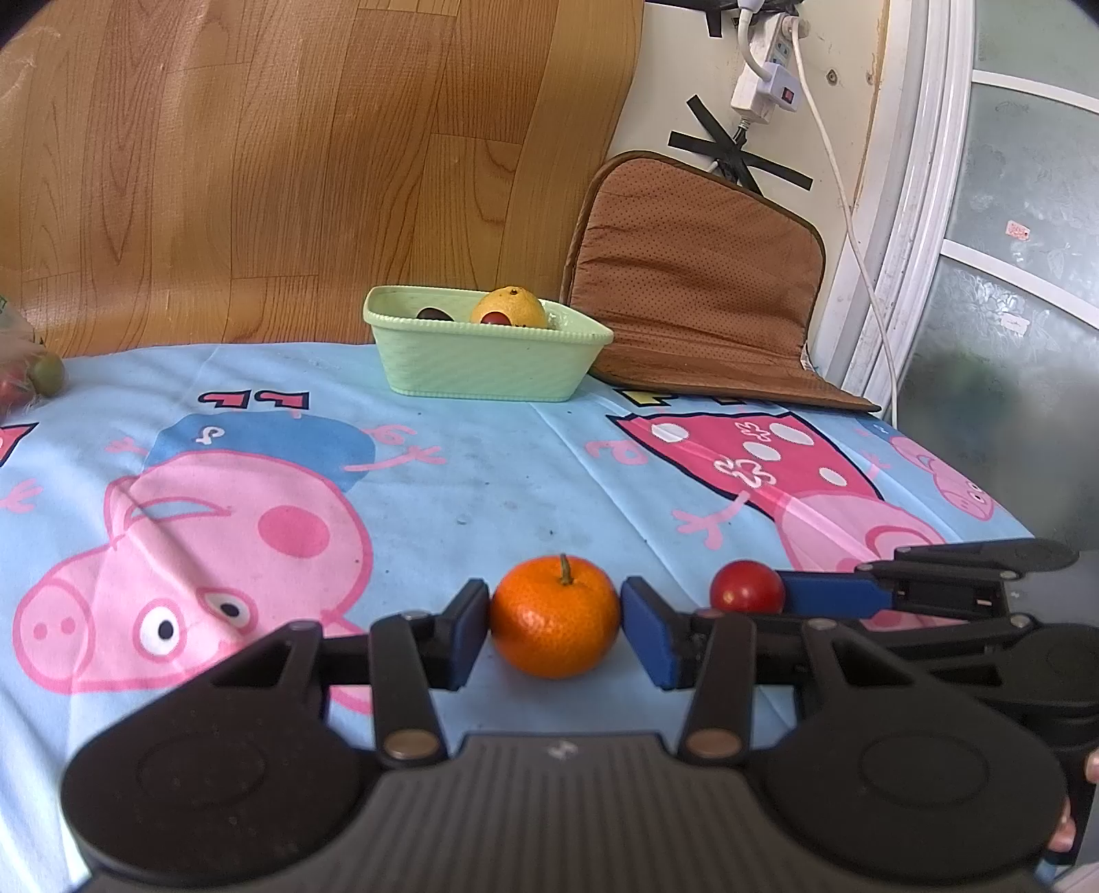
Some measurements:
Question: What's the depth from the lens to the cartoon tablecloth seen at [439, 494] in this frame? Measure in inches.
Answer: I'd say 9.0 inches.

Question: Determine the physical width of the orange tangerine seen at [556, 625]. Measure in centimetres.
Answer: It measures about 3.8 centimetres.

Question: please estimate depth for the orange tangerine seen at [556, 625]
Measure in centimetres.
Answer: I'd estimate 13.7 centimetres.

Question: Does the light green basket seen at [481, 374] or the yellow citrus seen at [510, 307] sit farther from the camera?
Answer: The yellow citrus is farther.

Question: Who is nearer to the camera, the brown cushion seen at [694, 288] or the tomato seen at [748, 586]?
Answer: Going with the tomato.

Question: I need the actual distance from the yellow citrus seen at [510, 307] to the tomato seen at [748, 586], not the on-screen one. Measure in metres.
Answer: Just about 0.304 metres.

